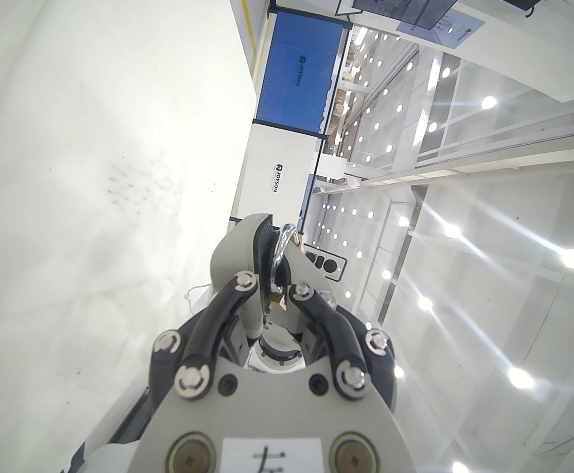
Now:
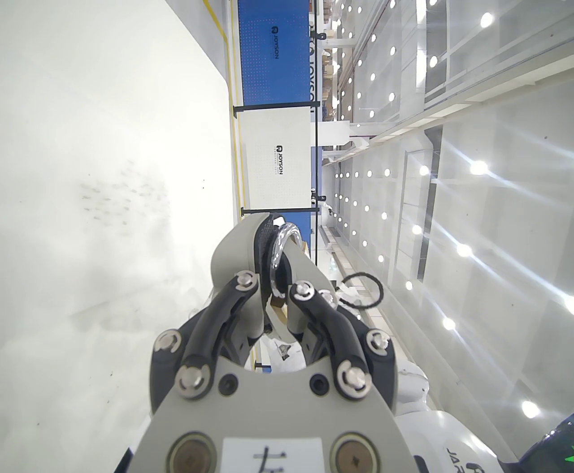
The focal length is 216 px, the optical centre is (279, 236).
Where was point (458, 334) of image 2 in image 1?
[405, 383]
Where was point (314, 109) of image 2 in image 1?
[320, 140]
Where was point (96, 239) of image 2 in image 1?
[109, 224]
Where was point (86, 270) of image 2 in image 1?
[90, 255]
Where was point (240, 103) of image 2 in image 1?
[255, 116]
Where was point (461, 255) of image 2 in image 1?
[421, 308]
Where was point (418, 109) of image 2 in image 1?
[409, 166]
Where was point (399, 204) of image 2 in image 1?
[375, 247]
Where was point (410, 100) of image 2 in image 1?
[404, 155]
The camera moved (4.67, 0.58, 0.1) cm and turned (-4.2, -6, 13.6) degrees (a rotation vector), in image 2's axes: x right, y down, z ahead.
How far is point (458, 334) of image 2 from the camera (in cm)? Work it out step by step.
Same point in image 1: (405, 383)
Lens distortion: too large to triangulate
Depth ≈ 381.3 cm
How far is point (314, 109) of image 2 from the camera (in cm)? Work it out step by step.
Same point in image 1: (320, 140)
Lens distortion: small
Corrected for the turn = (320, 140) rotated by (4.2, 6, -13.6) degrees = (318, 108)
Parallax in x = 318 − 314 = 4 px, too small to triangulate
Depth ≈ 266.0 cm
